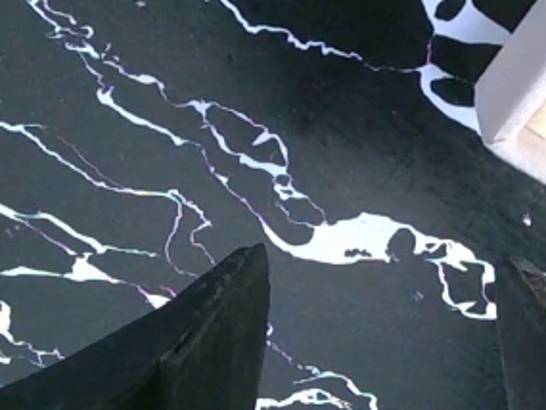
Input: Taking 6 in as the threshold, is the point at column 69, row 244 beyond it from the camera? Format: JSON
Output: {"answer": true}
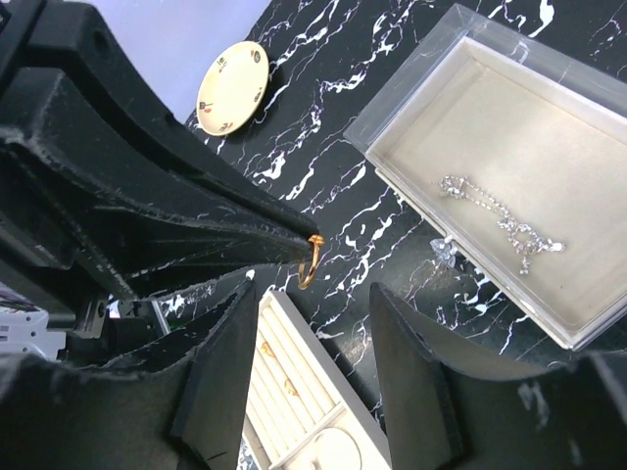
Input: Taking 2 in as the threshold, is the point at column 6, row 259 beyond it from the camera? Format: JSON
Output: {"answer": true}
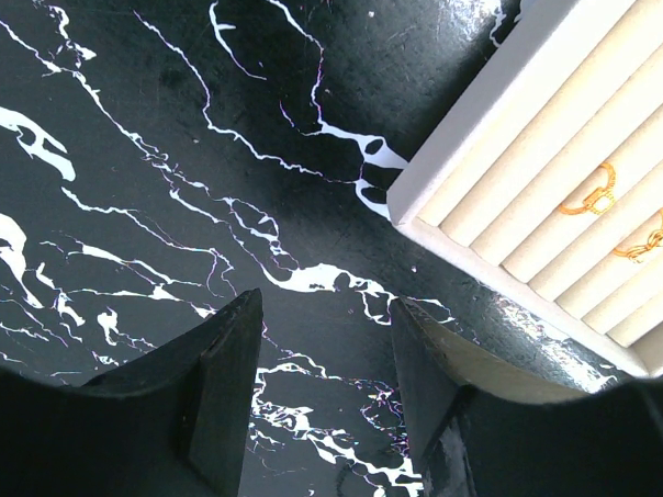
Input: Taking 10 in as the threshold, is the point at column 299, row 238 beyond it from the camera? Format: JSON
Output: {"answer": false}
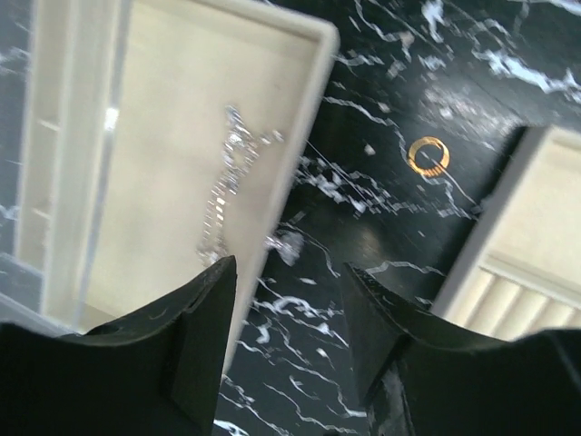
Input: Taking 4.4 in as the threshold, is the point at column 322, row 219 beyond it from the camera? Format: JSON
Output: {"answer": true}
